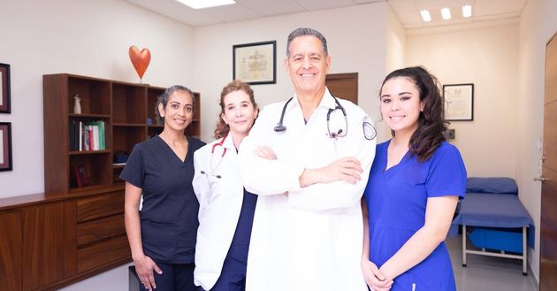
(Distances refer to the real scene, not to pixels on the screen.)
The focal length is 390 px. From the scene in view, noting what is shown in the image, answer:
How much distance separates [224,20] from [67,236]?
352 cm

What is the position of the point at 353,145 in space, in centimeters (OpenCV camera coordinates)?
(26, 0, 137)

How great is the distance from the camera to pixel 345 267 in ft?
4.45

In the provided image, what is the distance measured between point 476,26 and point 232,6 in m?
3.74

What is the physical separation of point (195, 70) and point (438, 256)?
5154mm

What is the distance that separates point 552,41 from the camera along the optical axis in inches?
115

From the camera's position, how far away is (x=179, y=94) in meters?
1.94

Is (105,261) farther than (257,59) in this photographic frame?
No

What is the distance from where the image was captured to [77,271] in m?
3.41

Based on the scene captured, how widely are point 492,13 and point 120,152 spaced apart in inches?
203

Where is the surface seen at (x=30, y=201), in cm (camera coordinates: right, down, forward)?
(-199, 45, 314)

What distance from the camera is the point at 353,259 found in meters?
1.35

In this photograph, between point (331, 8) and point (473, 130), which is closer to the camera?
point (331, 8)

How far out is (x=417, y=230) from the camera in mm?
1306

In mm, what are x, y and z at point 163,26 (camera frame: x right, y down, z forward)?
(-1549, -1590, 5242)

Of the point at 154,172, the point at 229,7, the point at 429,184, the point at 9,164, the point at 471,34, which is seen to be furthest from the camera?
the point at 471,34

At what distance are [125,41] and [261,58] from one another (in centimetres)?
177

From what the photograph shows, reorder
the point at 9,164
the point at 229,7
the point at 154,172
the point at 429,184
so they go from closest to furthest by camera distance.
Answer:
1. the point at 429,184
2. the point at 154,172
3. the point at 9,164
4. the point at 229,7

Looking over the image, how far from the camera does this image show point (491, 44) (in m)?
5.95

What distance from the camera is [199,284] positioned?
65.0 inches

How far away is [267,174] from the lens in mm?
1306

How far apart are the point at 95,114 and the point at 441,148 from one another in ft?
11.5

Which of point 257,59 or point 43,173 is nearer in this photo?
point 43,173
